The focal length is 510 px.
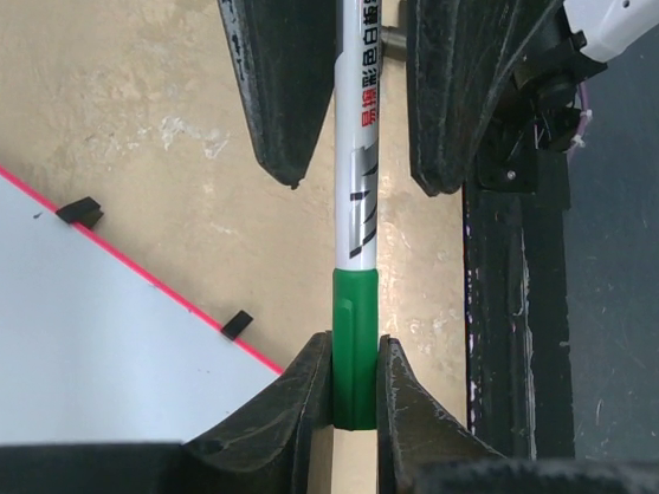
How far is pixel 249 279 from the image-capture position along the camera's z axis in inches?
18.02

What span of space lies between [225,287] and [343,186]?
13.79 inches

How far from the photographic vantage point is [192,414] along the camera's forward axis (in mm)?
366

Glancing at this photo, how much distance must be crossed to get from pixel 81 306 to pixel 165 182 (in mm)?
134

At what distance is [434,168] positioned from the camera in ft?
0.302

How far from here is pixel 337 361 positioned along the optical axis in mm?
123

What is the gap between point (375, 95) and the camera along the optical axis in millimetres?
118

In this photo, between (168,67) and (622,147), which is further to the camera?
(622,147)

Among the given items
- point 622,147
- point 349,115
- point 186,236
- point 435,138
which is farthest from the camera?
point 622,147

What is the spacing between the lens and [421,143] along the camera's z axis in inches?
3.61

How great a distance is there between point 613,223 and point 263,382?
0.415m

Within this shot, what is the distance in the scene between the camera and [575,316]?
1.654 ft

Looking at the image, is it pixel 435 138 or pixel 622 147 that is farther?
pixel 622 147

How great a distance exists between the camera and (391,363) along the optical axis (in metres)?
0.116

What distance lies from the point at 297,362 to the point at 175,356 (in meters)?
0.292

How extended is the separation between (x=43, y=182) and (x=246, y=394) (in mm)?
243

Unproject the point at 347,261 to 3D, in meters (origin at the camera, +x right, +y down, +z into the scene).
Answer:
(0.004, 0.004, 0.120)

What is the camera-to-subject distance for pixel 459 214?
1.682 feet

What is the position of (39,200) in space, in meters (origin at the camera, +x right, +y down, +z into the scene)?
(-0.218, -0.035, 0.410)

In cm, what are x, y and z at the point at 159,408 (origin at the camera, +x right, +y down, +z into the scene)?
(-11.6, 11.1, 36.0)

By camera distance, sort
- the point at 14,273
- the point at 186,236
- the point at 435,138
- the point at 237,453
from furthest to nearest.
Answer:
the point at 186,236
the point at 14,273
the point at 435,138
the point at 237,453

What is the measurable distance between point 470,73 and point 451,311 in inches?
16.36

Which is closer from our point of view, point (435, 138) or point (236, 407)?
point (435, 138)
